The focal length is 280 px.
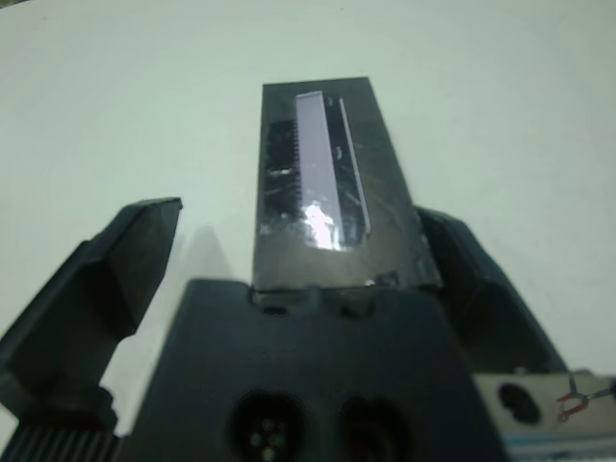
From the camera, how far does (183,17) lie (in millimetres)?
249

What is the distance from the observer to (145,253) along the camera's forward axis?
0.09 metres

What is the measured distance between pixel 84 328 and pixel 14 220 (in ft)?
0.50

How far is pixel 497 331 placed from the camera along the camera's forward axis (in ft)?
0.23

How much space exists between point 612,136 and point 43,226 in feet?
1.17

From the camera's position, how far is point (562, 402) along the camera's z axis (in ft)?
0.15

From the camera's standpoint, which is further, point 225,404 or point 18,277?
point 18,277

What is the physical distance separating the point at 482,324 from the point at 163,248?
3.93 inches

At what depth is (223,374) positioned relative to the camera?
0.142 feet

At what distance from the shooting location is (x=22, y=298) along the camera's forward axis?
145mm

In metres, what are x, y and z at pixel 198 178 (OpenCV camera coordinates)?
(-0.059, -0.034, 0.175)

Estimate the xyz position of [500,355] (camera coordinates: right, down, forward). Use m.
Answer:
(0.049, 0.029, 0.067)

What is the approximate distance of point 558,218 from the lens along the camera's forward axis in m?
0.15

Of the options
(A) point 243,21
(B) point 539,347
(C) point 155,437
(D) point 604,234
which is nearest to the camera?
(C) point 155,437

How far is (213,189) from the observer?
6.76 inches

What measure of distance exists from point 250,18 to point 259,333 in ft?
0.93

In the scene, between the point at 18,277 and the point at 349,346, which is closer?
the point at 349,346
